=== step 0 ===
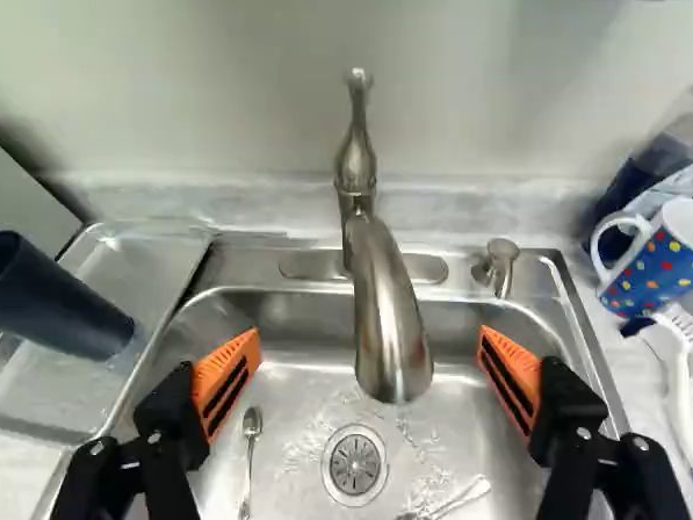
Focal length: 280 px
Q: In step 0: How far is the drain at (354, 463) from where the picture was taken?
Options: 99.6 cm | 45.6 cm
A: 45.6 cm
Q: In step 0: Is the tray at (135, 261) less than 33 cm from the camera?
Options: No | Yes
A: No
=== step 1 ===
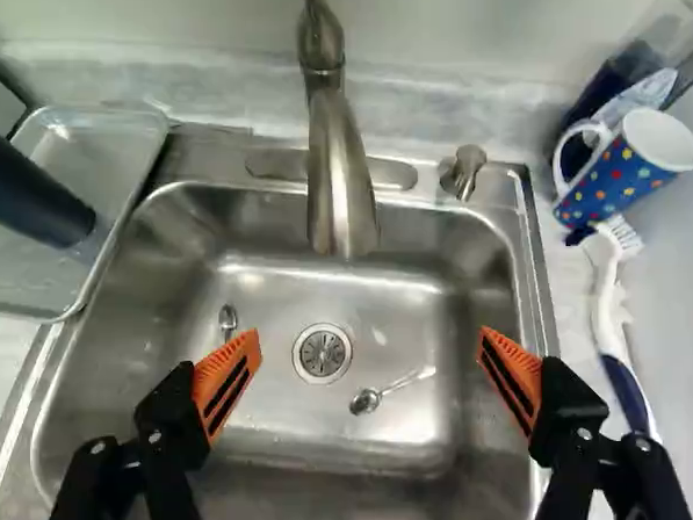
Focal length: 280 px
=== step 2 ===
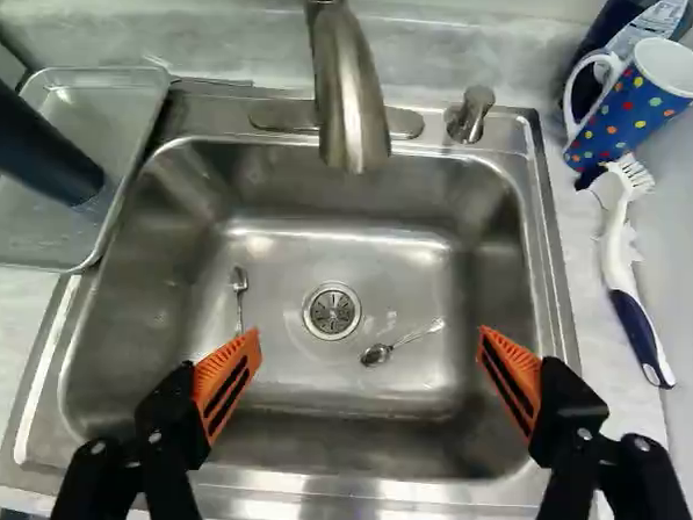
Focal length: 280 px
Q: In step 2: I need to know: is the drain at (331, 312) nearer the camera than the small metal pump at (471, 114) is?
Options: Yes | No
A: No
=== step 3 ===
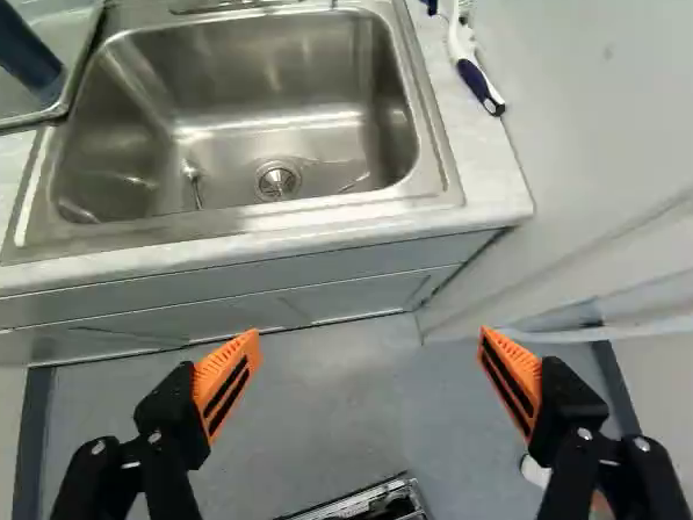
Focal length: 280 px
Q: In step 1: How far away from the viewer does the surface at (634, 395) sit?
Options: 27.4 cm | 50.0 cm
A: 27.4 cm
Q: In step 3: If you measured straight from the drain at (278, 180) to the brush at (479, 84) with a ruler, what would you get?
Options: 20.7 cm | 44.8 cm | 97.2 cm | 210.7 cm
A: 44.8 cm
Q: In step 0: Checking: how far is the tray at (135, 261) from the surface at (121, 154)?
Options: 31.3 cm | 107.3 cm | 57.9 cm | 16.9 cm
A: 16.9 cm
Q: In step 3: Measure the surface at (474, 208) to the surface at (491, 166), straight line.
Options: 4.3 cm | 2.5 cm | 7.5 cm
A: 7.5 cm
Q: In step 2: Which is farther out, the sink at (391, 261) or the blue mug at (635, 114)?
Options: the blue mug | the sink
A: the sink
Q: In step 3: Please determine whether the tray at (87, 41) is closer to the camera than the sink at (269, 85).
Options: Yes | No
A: Yes
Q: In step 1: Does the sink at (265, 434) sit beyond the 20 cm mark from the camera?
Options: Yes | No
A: Yes
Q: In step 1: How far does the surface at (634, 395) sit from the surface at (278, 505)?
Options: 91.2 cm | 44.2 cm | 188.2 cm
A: 44.2 cm
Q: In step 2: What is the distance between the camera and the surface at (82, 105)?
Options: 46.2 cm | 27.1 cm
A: 46.2 cm
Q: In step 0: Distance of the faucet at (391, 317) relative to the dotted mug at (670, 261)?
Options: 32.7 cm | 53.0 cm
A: 32.7 cm
